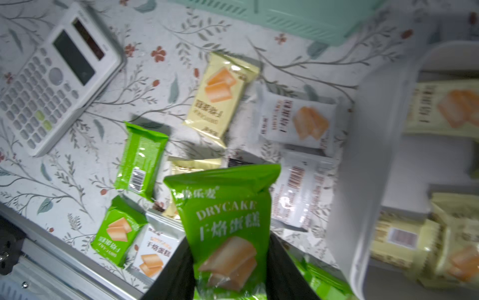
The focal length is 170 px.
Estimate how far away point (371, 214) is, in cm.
12.1
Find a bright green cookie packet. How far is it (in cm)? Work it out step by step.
Location: (123, 221)
Endpoints: (104, 257), (131, 207)
Span in the image = √((131 - 104)² + (257 - 207)²) = 57 px
True span ≈ 6.9 cm
Depth = focal length × true span / span in the image = 170 × 6.9 / 57 = 20.6 cm
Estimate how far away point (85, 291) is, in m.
0.238
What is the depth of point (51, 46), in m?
0.191
